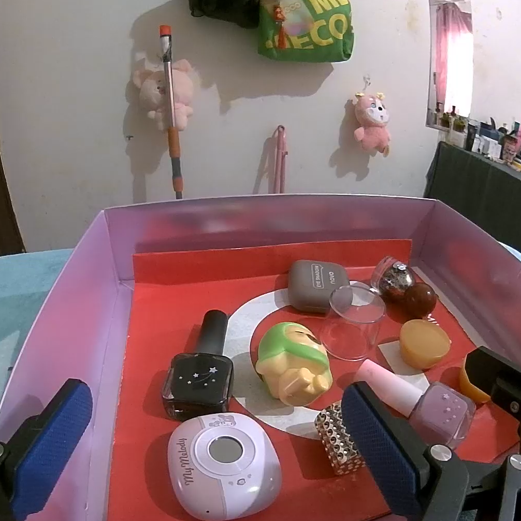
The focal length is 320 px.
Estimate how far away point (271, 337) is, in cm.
16.4
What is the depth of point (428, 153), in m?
1.10
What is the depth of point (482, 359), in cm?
14.6
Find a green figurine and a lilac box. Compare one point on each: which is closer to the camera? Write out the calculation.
Green figurine: at (292, 360), depth ~ 15.1 cm
Lilac box: at (115, 254), depth ~ 25.0 cm
Depths: 15.1 < 25.0
Closer: green figurine
